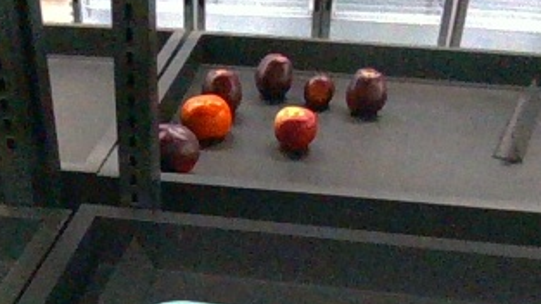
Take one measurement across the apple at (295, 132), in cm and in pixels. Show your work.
Physical span ≈ 8.5 cm
Edge pixels: (295, 106), (295, 152)
Span in pixels = 152 - 106 = 46 px
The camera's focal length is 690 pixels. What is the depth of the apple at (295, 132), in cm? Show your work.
Distance = focal length * physical span / span in pixels = 690 * 8.5 / 46 = 127.5 cm
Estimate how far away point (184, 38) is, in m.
1.596
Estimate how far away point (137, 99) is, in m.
0.797
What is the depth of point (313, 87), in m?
1.445
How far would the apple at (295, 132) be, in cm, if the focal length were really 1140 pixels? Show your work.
Distance = focal length * physical span / span in pixels = 1140 * 8.5 / 46 = 210.7 cm
